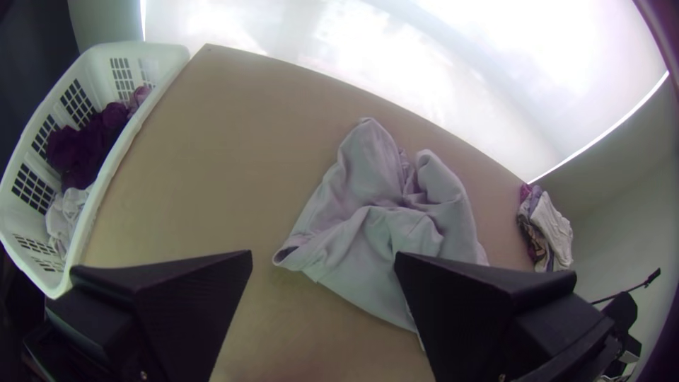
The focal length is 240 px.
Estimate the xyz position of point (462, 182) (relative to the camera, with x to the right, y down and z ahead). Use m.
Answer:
(0.348, -0.033, 0.537)

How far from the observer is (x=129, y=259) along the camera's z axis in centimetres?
25.2

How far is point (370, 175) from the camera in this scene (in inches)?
16.45

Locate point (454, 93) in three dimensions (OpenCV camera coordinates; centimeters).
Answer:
(44.3, -34.2, 68.3)

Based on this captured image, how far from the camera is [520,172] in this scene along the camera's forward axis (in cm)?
91.6

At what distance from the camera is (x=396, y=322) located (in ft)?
1.12

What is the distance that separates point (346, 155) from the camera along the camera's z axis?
433 mm

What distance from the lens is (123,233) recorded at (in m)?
0.26

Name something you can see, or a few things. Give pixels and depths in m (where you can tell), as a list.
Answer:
- white laundry basket (106,177)
- shirt (382,234): 0.348 m

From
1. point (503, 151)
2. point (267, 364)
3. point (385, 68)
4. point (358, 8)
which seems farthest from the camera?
point (503, 151)

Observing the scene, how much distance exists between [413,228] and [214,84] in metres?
0.44

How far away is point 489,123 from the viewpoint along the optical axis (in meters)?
0.74

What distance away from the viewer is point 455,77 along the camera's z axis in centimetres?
62.8

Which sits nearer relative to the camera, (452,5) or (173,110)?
(173,110)

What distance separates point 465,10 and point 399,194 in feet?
1.82

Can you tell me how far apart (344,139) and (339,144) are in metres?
0.02

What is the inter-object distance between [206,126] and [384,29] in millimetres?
539

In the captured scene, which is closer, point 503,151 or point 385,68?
point 385,68
